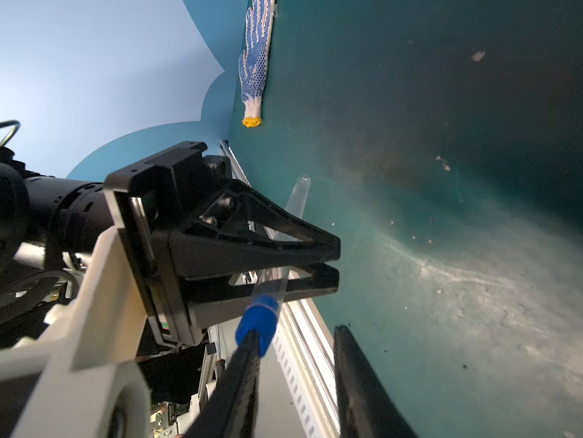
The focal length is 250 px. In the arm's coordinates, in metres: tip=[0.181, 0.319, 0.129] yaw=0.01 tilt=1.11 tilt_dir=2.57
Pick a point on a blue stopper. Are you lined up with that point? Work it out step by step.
Blue stopper: pixel (259, 323)
Where the gripper would land, going straight down: (293, 344)
Offset right in the picture ≈ -0.008 m
Offset up in the picture ≈ 0.007 m
Picture right, in the arm's axes = (cos(yaw), sin(yaw)) = (cos(0.01), sin(0.01)) = (1.000, 0.010)
Picture up, in the arm's axes = (-sin(yaw), cos(yaw)) = (-0.010, 1.000)
Move = offset right * picture right + offset up * picture up = -0.008 * (1.000, 0.010) + 0.007 * (-0.010, 1.000) = (-0.008, 0.007) m
New position = tip + move = (0.181, 0.319) + (-0.008, 0.007) = (0.173, 0.326) m
Distance to move = sqrt((-0.008)^2 + 0.007^2) = 0.011 m
Lined up (within 0.02 m)? 0.011 < 0.02, so yes
